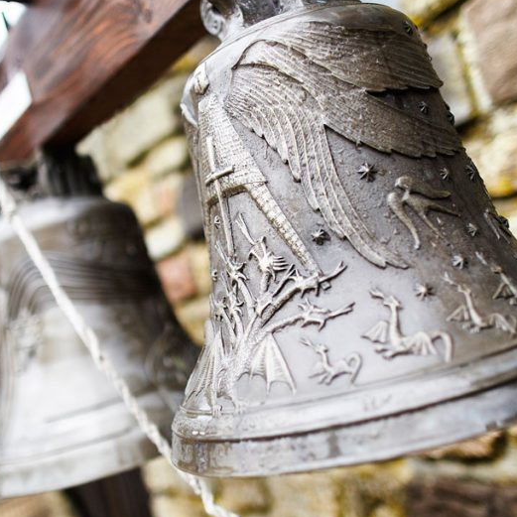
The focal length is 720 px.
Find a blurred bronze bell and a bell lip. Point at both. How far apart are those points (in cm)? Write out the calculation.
Blurred bronze bell: pixel (54, 356), depth ≈ 93.6 cm
Bell lip: pixel (420, 421), depth ≈ 47.7 cm
Difference in the image plane ≈ 35.6 cm
Depth difference = 93.6 − 47.7 = 45.9 cm
Distance = √(difference in the image plane² + depth difference²) = √(35.6² + 45.9²) = 58.1 cm
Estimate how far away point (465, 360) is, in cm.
48.8
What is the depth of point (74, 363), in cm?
93.6
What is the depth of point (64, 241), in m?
0.934
